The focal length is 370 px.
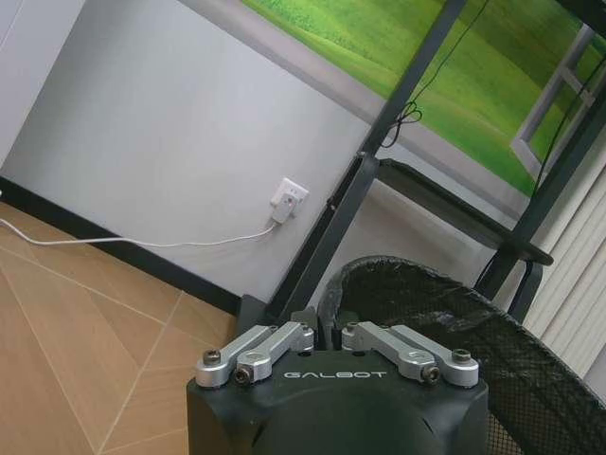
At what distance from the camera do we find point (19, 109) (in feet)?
2.303

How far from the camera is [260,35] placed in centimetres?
100.6

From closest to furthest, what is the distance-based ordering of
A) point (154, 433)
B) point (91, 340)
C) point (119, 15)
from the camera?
point (154, 433) → point (91, 340) → point (119, 15)

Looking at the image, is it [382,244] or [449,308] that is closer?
[449,308]

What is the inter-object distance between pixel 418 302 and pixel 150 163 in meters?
0.924

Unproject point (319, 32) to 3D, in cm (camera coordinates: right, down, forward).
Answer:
(4.1, -55.5, 102.6)

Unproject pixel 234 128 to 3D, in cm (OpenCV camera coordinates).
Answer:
(-19.6, -29.2, 104.1)

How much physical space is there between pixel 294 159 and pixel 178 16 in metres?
0.478

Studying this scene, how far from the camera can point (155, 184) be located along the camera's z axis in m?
1.038

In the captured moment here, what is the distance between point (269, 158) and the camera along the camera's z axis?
106.9 centimetres

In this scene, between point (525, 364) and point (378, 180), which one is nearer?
point (525, 364)

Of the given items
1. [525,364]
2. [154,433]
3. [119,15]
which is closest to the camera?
[525,364]

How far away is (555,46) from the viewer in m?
1.125

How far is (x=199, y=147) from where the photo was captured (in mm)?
1037

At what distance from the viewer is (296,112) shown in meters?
1.056

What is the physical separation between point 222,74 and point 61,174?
513 mm

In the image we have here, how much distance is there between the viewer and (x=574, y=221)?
1.087 metres

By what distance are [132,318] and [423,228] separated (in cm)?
85.8

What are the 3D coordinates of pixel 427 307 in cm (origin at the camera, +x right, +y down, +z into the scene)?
(10.0, 6.0, 30.2)

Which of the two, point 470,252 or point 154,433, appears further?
point 470,252

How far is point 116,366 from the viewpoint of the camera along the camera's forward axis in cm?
65.0

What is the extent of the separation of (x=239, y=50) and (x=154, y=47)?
21.9cm

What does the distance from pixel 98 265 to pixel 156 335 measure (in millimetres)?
290
